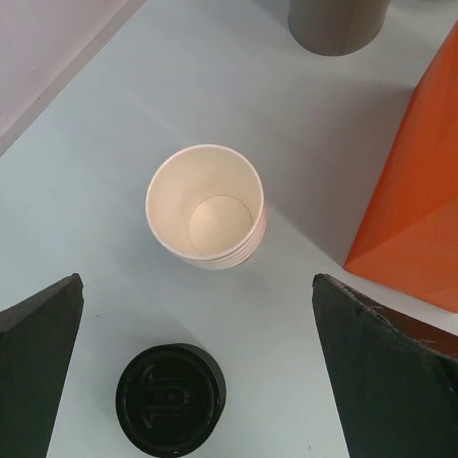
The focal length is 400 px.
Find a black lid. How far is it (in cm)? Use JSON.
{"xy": [171, 394], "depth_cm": 34.3}
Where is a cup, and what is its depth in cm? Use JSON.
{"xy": [204, 201], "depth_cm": 37.9}
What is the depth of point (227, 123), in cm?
45.0
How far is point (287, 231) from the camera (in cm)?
41.4
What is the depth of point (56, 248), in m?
0.462
